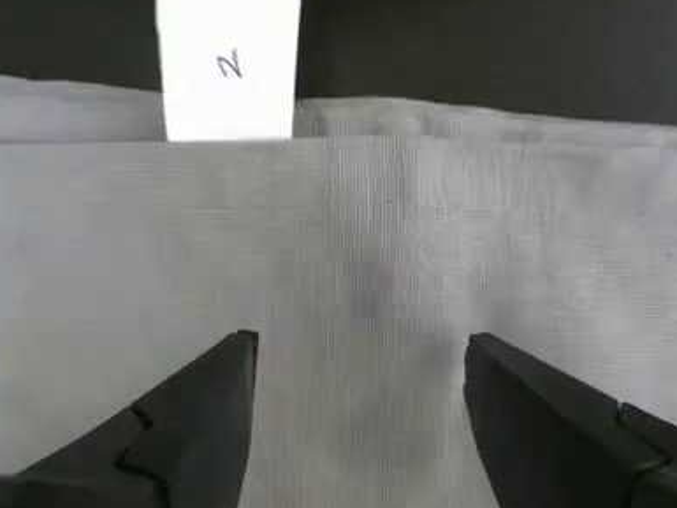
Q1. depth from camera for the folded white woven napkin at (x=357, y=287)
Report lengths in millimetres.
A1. Approx. 126 mm

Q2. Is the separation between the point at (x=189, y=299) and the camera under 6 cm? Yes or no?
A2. No

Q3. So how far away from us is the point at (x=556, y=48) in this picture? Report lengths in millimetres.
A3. Approx. 127 mm

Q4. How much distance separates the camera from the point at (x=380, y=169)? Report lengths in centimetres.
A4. Approx. 12.3 cm

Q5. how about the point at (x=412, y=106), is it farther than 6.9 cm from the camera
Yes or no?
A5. Yes

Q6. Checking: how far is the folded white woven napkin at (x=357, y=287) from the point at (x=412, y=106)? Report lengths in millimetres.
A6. Approx. 41 mm

